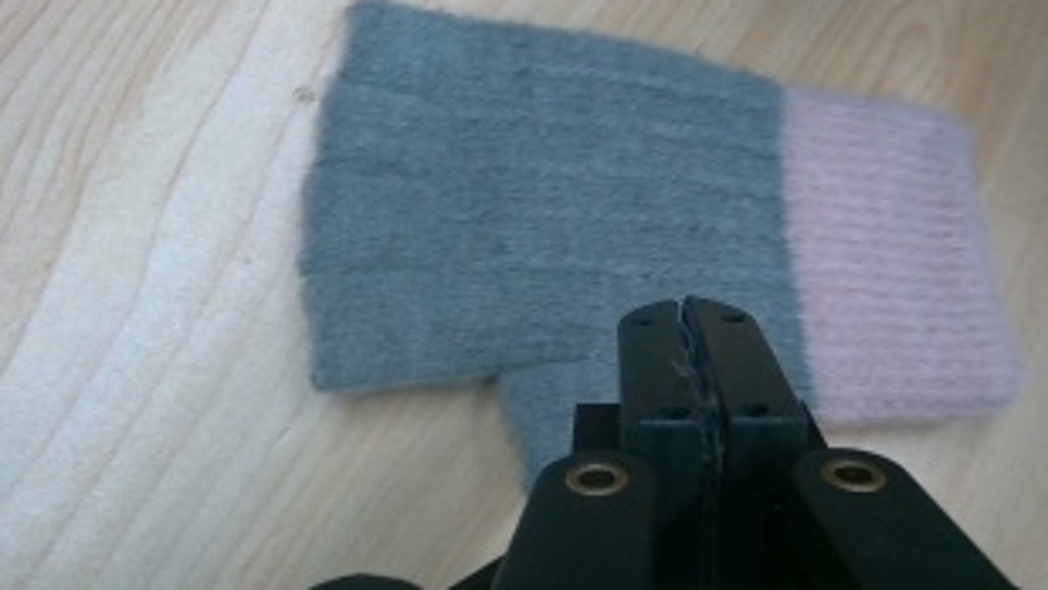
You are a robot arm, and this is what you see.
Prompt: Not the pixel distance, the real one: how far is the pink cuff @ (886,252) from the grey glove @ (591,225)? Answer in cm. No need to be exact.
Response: It's about 7 centimetres.

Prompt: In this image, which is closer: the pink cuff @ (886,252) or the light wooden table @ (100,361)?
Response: Looks like the light wooden table.

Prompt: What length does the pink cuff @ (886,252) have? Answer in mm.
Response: I'd say 79 millimetres.

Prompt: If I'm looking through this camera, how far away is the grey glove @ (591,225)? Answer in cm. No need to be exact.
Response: It's 16 centimetres away.

